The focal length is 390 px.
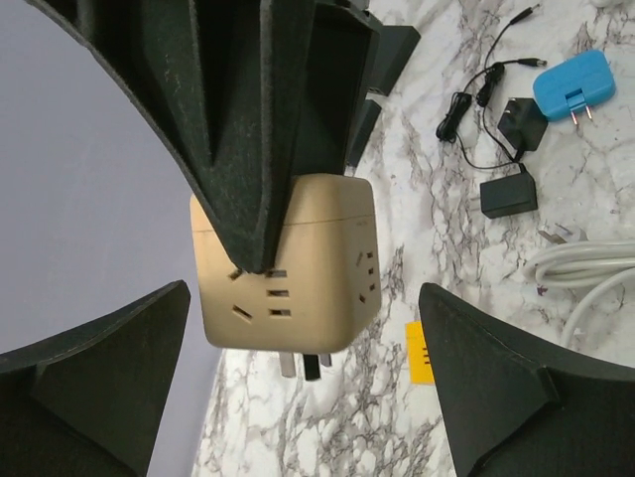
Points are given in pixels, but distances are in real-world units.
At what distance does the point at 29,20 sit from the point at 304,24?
1.920 ft

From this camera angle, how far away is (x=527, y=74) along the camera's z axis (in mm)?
442

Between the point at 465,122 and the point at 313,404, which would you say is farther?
the point at 313,404

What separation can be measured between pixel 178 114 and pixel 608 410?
0.386 feet

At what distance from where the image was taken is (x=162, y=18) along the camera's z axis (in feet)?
0.345

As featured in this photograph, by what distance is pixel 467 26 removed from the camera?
523 mm

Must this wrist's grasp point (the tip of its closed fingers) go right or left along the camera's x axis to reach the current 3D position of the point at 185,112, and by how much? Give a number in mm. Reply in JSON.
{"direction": "left", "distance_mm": 32}

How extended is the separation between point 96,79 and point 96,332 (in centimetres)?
58.0

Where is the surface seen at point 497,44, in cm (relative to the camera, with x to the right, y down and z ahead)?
(22.1, -24.9, 48.1)

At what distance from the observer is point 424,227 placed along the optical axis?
1.576 feet

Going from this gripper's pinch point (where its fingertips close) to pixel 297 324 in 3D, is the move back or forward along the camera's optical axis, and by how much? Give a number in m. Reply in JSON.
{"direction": "back", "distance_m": 0.022}

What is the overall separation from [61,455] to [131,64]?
10.1 centimetres

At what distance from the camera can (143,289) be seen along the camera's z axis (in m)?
0.609

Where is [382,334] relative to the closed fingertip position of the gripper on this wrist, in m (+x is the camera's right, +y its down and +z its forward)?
(0.082, 0.093, 0.329)

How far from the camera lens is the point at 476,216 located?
43.7 cm

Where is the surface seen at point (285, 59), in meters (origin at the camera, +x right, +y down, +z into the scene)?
(-0.009, -0.044, 0.094)

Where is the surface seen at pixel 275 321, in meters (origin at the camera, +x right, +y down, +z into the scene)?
(-0.015, 0.026, 0.130)

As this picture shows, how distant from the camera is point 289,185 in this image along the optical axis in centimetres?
11.8

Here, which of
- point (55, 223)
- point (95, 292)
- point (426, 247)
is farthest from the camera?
point (95, 292)

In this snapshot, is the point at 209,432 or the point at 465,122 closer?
the point at 465,122

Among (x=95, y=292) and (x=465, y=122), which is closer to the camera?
(x=465, y=122)

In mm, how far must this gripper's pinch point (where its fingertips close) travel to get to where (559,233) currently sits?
295

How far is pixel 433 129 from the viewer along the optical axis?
0.514 metres

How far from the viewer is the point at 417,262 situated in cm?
47.3

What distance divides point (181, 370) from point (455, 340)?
646 mm

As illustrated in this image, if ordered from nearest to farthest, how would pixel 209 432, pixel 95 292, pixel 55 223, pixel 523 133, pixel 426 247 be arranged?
pixel 523 133, pixel 426 247, pixel 55 223, pixel 95 292, pixel 209 432

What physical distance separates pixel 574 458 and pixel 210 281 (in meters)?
0.111
